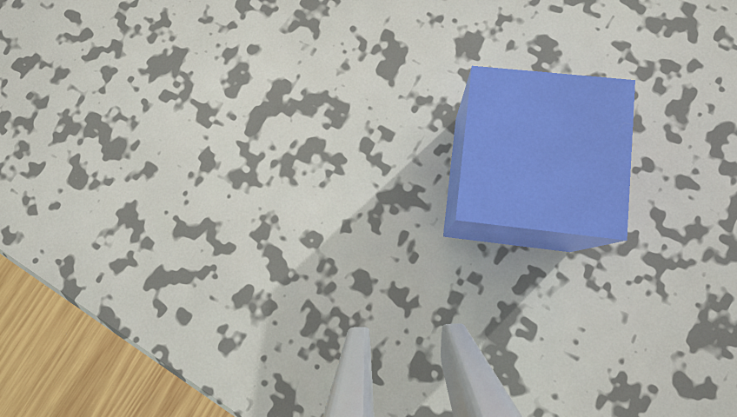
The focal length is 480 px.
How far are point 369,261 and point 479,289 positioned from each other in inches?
1.34

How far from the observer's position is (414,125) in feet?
0.505

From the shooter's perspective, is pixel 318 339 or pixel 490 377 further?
pixel 318 339

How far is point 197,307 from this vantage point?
0.492 feet

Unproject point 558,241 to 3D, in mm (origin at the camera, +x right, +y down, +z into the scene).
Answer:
(49, 9, 124)

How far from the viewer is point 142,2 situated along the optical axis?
0.553ft

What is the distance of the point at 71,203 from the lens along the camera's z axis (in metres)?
0.159

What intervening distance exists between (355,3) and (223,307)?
108mm

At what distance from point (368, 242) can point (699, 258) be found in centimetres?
9.7

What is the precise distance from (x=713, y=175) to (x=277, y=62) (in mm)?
140

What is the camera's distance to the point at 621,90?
11.2 cm

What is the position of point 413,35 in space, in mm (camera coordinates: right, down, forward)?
(15, -57, 159)

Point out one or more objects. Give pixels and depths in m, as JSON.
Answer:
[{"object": "block", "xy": [541, 160], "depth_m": 0.111}]

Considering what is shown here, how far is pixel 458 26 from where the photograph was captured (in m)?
0.158

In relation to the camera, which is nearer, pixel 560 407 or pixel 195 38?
pixel 560 407

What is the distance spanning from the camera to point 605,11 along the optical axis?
0.155 metres

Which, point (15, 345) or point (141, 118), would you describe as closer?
point (141, 118)

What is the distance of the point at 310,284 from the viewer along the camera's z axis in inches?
5.85
